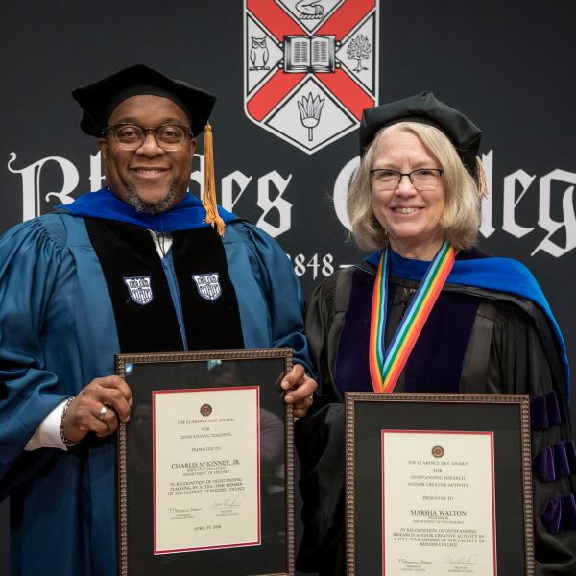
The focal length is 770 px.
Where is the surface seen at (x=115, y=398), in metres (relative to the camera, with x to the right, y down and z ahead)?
(-0.42, 0.27, 1.87)

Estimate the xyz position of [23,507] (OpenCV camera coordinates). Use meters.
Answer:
(-0.79, 0.65, 2.28)

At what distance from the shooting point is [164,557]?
1.90m

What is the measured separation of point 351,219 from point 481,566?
3.65ft

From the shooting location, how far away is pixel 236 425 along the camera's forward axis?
1.94 meters

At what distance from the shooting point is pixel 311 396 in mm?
2150

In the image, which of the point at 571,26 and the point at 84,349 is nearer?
the point at 84,349

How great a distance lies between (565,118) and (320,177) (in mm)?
1093

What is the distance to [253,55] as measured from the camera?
3.29 metres

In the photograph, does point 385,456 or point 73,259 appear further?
point 73,259

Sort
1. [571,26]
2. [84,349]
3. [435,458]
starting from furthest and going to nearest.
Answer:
[571,26] > [84,349] > [435,458]

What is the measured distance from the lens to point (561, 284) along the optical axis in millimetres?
3365

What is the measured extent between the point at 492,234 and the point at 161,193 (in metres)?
1.60

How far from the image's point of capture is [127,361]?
1880mm

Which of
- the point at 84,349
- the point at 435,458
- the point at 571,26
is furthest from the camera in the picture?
the point at 571,26

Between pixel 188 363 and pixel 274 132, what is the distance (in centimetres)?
167

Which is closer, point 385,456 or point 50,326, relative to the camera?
point 385,456

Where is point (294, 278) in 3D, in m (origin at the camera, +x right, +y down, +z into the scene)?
(0.02, -0.03, 2.57)

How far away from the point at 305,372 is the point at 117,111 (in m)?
0.99

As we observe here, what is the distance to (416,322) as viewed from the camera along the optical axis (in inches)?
86.0

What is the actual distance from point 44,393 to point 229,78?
1731mm

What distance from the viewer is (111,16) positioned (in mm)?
3268

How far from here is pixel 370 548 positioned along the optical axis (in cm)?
187
